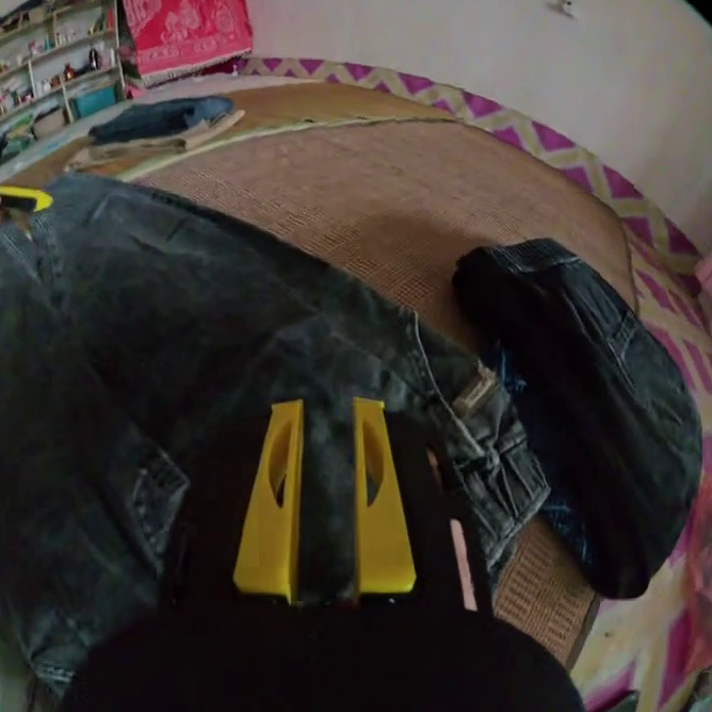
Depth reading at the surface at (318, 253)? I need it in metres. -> about 0.441 meters
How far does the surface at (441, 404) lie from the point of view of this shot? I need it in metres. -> about 0.283 meters
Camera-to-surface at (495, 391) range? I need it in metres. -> about 0.286 meters
